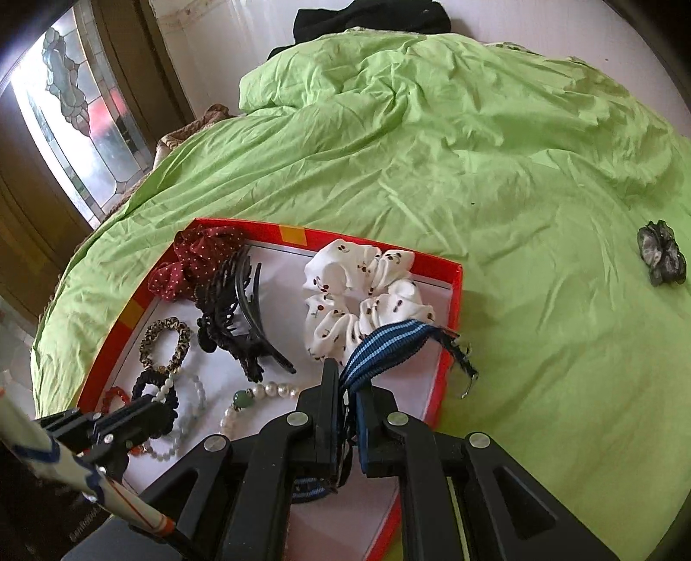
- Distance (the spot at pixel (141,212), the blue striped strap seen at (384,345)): 43 centimeters
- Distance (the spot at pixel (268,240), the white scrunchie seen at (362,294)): 12 centimeters
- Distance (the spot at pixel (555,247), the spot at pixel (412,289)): 18 centimeters
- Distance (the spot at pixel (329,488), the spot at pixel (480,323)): 15 centimeters
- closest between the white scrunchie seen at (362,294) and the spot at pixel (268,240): the white scrunchie seen at (362,294)
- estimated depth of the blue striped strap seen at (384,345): 10 centimeters
